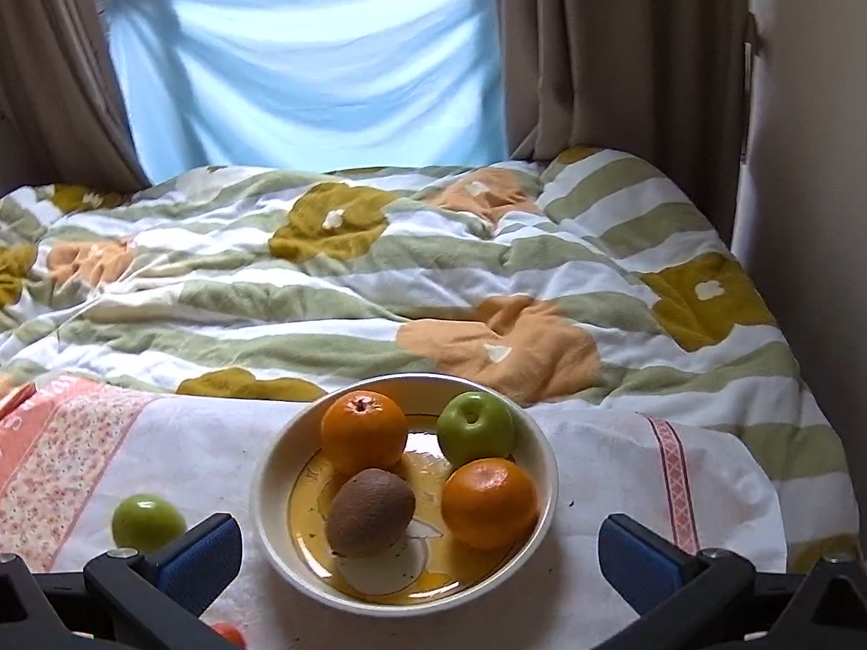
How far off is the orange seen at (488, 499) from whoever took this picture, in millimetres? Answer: Approximately 318 mm.
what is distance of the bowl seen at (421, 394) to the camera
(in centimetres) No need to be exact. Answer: Roughly 43 cm from the viewpoint.
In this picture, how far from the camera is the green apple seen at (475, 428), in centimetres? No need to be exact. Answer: It's 36 cm away.
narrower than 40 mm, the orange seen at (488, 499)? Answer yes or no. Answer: No
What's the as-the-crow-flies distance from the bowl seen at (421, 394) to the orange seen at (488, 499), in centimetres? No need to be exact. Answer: That's roughly 13 cm.
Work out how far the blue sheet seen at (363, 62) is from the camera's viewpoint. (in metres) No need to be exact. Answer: Approximately 1.34 m.
